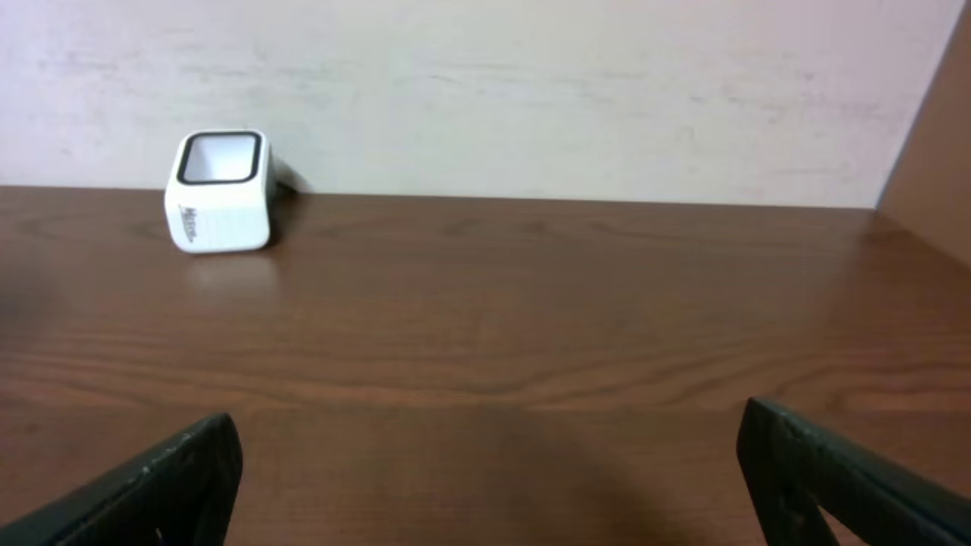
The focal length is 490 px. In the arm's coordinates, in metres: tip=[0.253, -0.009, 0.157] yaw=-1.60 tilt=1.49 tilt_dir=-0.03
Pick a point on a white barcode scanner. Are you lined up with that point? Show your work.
White barcode scanner: at (220, 188)
Going straight down, the gripper lands: below the image
Offset right in the image ~ -0.240 m
Offset up in the image ~ 0.362 m
Image right, in the arm's axes = (cos(yaw), sin(yaw)) = (cos(-1.60), sin(-1.60)) = (-0.029, -1.000)
Image up, in the arm's axes = (-sin(yaw), cos(yaw)) = (1.000, -0.029)
Move = offset right * image right + offset up * image up = -0.240 * (-0.029, -1.000) + 0.362 * (1.000, -0.029) = (0.369, 0.230) m
New position = tip + move = (0.253, -0.009) + (0.369, 0.230) = (0.622, 0.221) m
Length of the move = sqrt(0.369**2 + 0.230**2) = 0.435 m
Lined up (within 0.02 m)? 0.435 >= 0.02, so no
